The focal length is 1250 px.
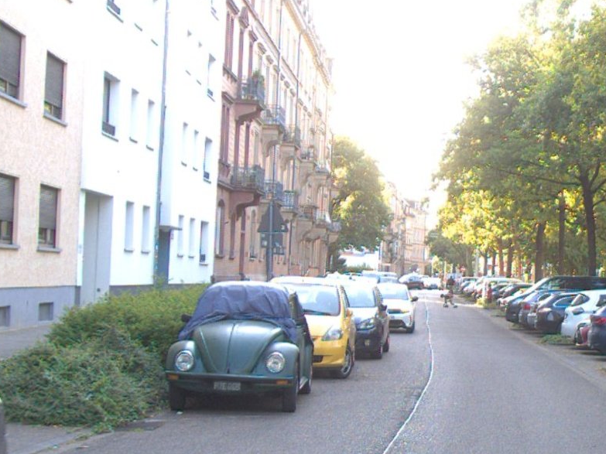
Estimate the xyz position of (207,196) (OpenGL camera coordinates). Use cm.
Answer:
(-351, 106, -4804)

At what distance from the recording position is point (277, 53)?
68268mm

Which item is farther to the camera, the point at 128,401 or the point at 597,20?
the point at 597,20

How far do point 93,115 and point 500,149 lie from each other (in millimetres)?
17851

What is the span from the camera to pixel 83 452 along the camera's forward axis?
11670mm

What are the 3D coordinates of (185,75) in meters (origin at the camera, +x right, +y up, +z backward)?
(-3.84, 4.78, -42.82)

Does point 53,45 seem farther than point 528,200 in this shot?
No

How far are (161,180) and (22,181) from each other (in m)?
12.9

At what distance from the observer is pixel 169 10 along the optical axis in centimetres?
4172

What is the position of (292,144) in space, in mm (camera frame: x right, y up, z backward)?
(-546, 4630, -74411)

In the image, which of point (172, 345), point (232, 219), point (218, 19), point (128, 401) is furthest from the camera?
point (232, 219)

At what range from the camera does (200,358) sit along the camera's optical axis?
14.8 metres

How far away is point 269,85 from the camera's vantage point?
6631 cm

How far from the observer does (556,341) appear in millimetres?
35161

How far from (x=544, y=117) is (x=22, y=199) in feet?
52.0

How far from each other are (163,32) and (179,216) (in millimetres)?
6373

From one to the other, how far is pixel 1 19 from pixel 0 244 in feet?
13.5

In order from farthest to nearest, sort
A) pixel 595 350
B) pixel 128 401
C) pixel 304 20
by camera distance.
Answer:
pixel 304 20, pixel 595 350, pixel 128 401

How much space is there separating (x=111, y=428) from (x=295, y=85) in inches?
2578

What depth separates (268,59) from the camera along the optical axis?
64.6 metres

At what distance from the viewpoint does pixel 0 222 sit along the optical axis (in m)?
25.6

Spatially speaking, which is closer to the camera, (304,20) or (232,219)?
(232,219)

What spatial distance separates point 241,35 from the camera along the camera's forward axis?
184 ft
